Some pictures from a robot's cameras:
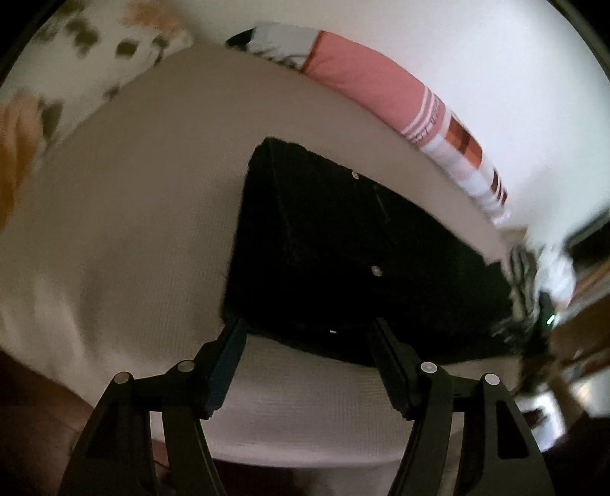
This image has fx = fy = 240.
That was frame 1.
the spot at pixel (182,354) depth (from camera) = 0.135 m.
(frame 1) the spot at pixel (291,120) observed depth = 0.306 m.
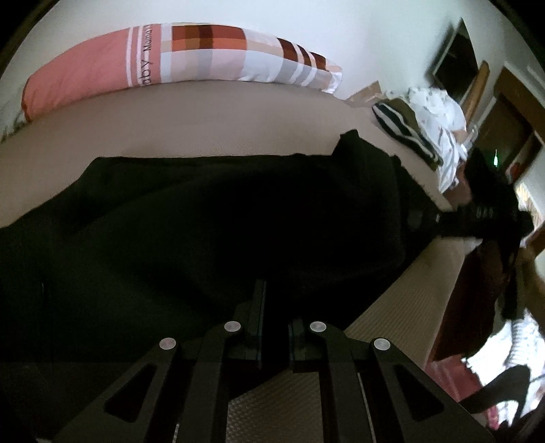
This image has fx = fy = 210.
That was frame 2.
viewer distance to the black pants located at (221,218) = 0.168 m.
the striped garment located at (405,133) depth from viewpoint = 0.629 m.
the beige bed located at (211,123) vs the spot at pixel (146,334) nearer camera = The spot at pixel (146,334).
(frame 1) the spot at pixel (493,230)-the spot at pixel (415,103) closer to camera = The spot at pixel (415,103).
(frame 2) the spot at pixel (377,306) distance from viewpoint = 0.166 m.
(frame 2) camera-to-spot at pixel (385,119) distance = 0.643 m.
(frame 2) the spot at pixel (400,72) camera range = 0.693 m.
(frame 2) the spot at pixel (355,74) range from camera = 0.637 m.
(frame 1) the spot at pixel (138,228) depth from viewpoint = 0.151 m.
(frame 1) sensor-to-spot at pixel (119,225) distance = 0.143 m.
